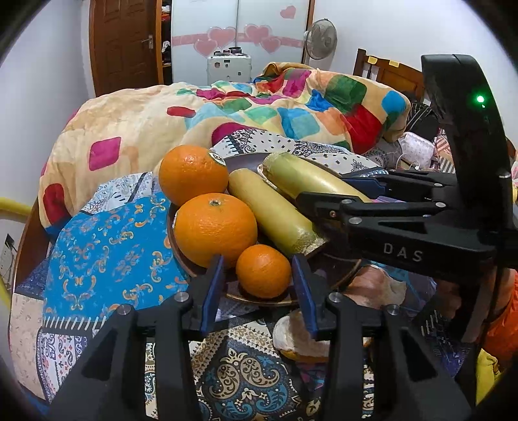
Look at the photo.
To place the small mandarin at the wooden headboard at (388, 71), which direction across the image would it travel, left or right?
Answer:
right
For the small mandarin to end up at the patterned cloth at (107, 246), does it shift right or left?
Answer:
left
Would a person carrying the dark plate at (335, 270) over to the patterned cloth at (107, 246) have to move it toward the right or the left side of the photo?
Answer:
left
What is the depth of the wooden headboard at (388, 71) relative to the dark plate at (335, 270), as seen from the camera: closer or farther?
Answer:
farther
Is the small mandarin too wide to grasp if the fingers open to 9 cm? Return a boolean.
Answer:
false
To reach where the small mandarin sits, must the wooden headboard at (388, 71) move closer to the camera or farther from the camera?
Answer:
closer
Thinking about the patterned cloth at (107, 246), would the wooden headboard at (388, 71) need to go farther away from the camera or closer to the camera to end up in the same spot?
Answer:
closer
